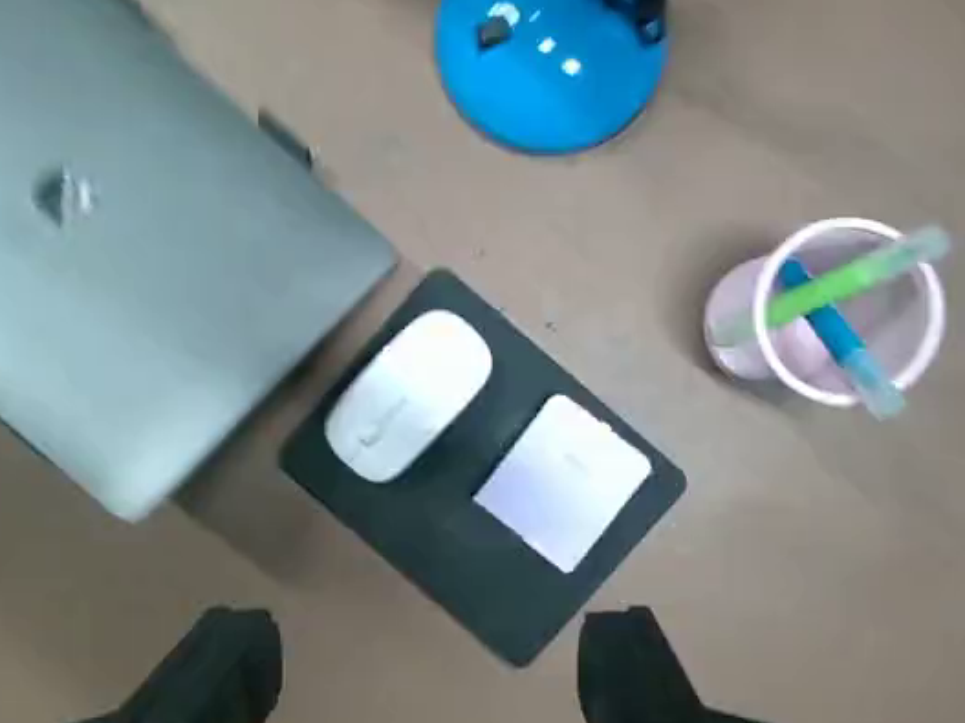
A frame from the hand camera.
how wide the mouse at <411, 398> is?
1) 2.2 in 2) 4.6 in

1

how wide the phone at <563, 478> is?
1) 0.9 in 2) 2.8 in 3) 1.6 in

2

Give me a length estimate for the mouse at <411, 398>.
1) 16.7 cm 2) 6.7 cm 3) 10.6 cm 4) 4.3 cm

3

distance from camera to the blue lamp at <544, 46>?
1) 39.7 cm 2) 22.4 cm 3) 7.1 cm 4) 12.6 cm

1

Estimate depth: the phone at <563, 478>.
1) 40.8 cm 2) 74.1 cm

1

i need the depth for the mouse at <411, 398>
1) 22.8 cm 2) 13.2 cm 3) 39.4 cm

3

